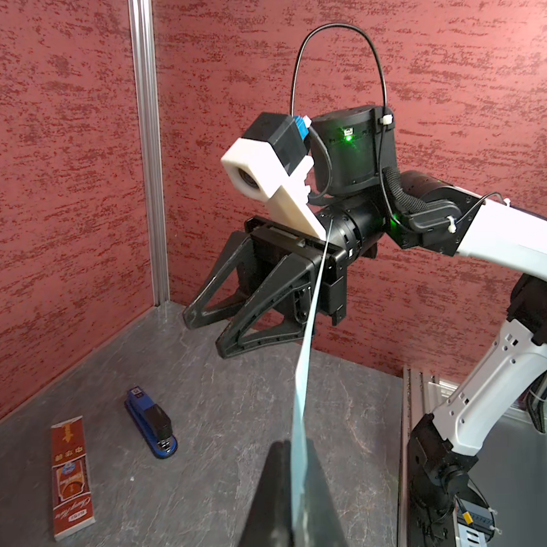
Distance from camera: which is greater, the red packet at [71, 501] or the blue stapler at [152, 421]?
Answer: blue stapler
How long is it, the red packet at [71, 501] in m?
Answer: 0.186
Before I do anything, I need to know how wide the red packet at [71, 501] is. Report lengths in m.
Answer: 0.054
